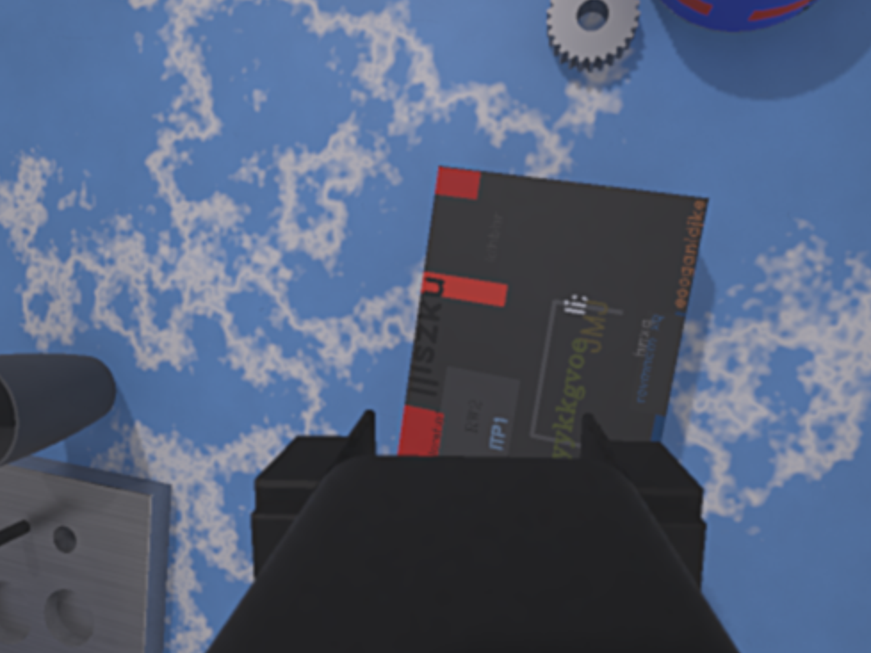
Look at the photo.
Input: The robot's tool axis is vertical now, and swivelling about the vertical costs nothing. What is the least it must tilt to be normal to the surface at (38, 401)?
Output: 87°
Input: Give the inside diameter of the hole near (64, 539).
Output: 1.6 centimetres
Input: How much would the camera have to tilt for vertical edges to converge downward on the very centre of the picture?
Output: 16°
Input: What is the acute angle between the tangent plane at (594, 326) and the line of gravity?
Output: 90°
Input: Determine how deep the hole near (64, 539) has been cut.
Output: 0.9 centimetres
